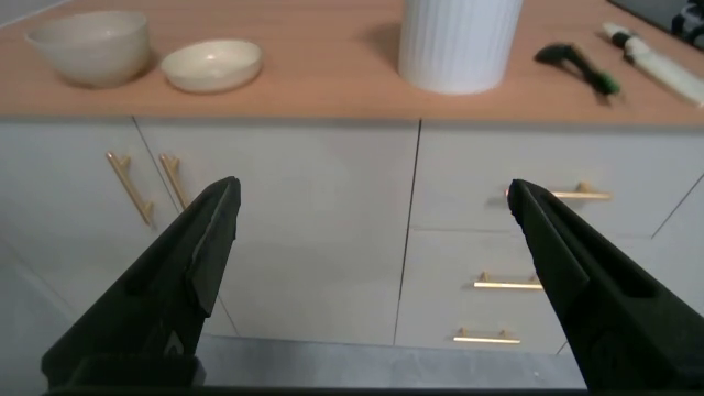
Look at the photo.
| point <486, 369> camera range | 0.957 m |
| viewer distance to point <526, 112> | 0.447 m |
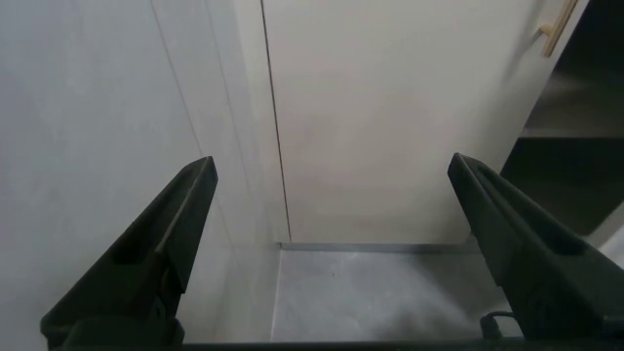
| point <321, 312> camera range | 0.740 m |
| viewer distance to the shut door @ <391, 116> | 0.500 m |
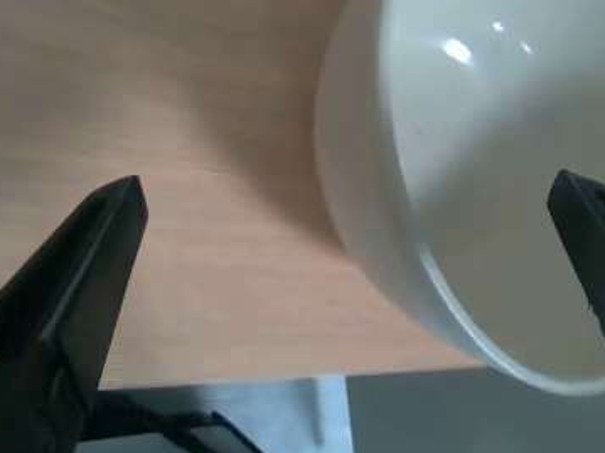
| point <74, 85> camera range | 0.164 m |
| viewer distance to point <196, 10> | 0.188 m |
